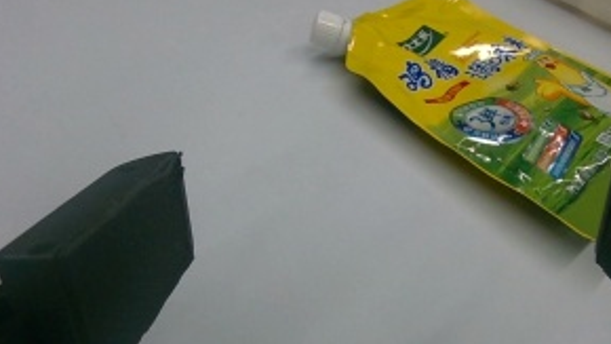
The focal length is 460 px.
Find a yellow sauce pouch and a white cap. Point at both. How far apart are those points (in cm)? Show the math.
Yellow sauce pouch: pixel (527, 110), depth ≈ 23.9 cm
White cap: pixel (331, 28), depth ≈ 26.0 cm
Difference in the image plane ≈ 11.6 cm
Depth difference = 26.0 - 23.9 = 2.1 cm
Distance = √(difference in the image plane² + depth difference²) = √(11.6² + 2.1²) = 11.8 cm
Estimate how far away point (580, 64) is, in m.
0.297
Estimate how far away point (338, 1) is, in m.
0.334
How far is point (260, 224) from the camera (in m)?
0.190
